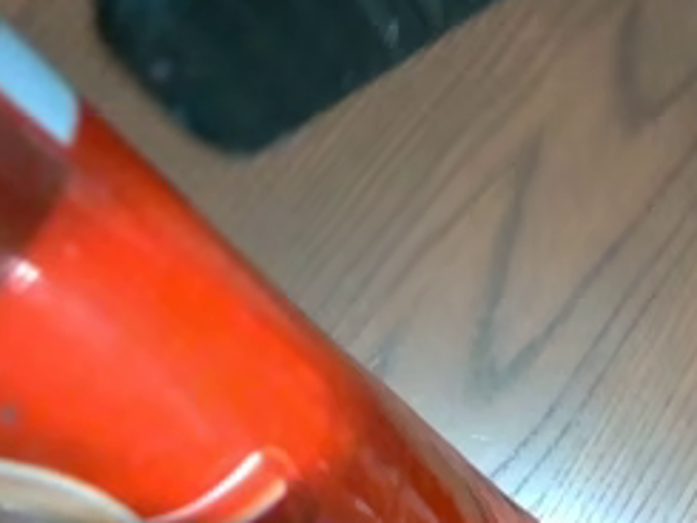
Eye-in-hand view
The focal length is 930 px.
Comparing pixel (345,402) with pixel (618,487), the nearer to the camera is pixel (345,402).
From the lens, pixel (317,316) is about 14.5 inches away.
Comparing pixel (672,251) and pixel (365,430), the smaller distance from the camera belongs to pixel (365,430).
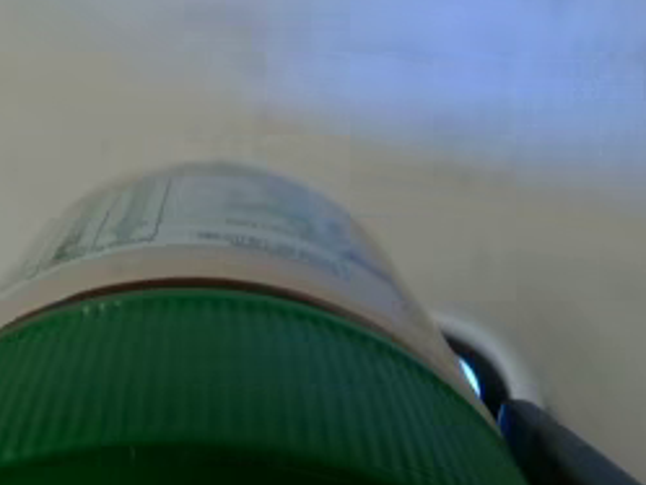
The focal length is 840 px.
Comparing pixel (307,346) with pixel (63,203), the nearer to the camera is pixel (307,346).
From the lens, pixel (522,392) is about 10.1 inches away.
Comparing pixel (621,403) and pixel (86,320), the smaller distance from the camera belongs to pixel (86,320).
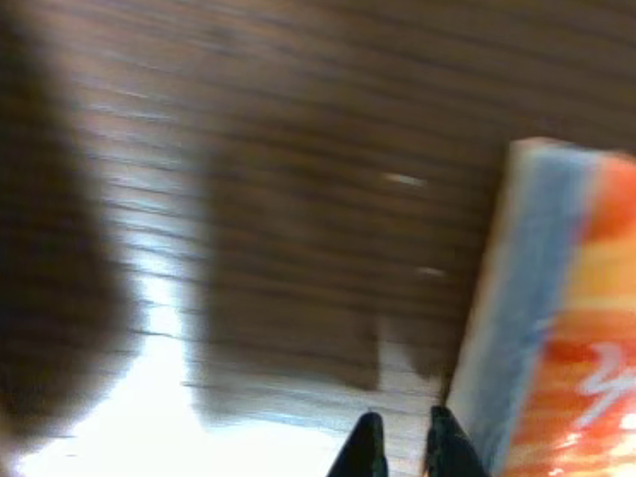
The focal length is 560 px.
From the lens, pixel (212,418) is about 4.2 inches away.
